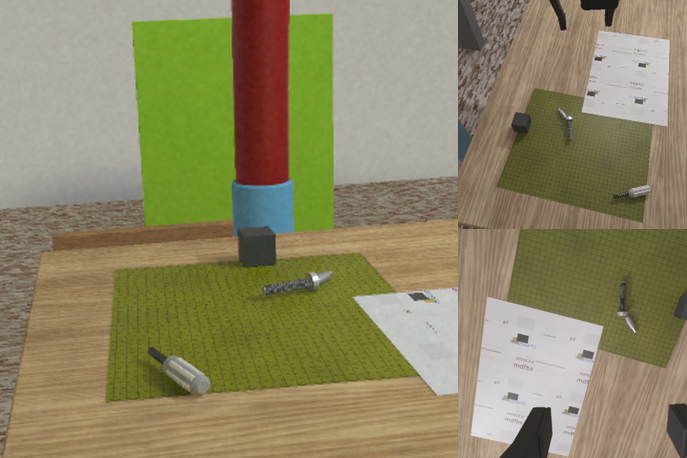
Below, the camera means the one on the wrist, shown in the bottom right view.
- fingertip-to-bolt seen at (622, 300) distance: 27.3 centimeters.
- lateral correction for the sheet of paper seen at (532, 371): Left 12.2 centimeters.
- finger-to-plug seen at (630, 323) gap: 27.5 centimeters.
